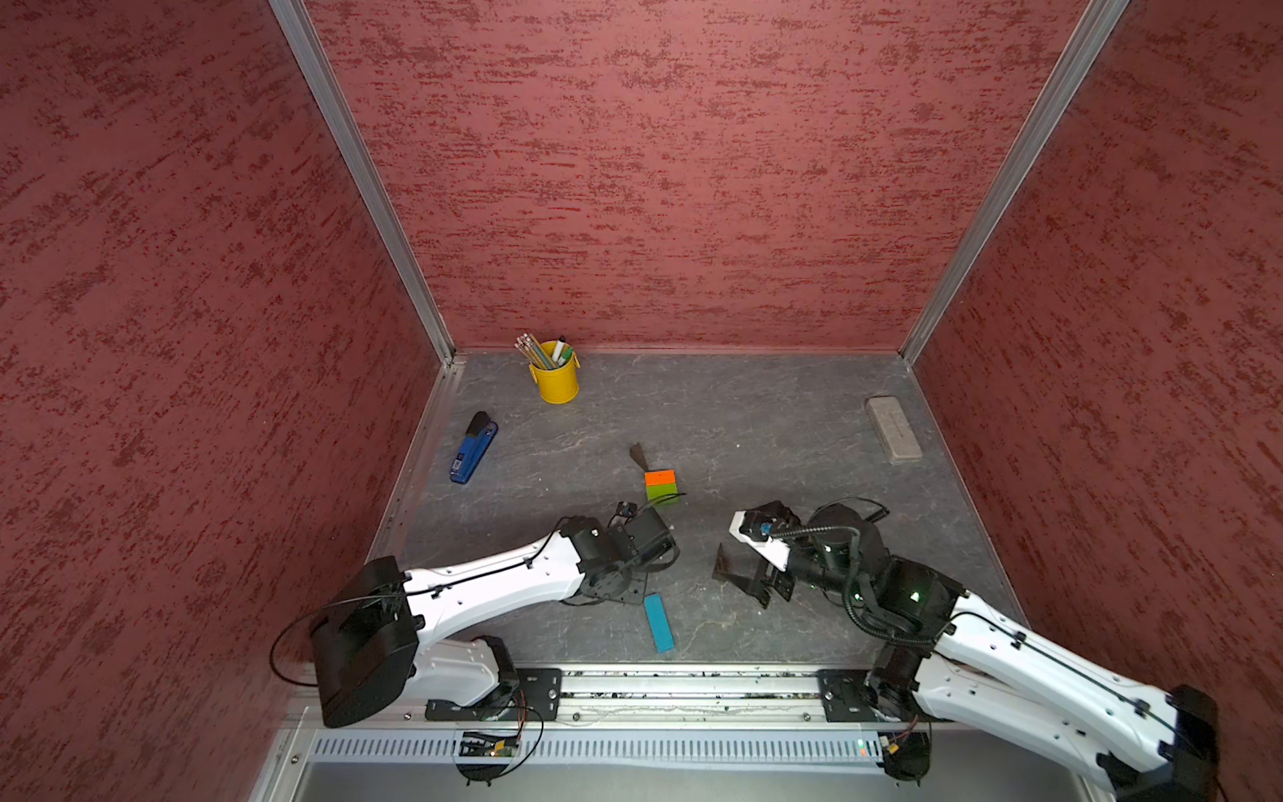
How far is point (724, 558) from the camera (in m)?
0.886
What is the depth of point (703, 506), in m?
0.970
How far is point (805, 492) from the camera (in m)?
0.996
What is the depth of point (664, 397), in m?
1.148
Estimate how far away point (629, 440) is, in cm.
106.7
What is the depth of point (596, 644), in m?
0.806
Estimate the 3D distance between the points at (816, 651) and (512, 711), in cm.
49.4
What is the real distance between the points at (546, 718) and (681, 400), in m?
0.666
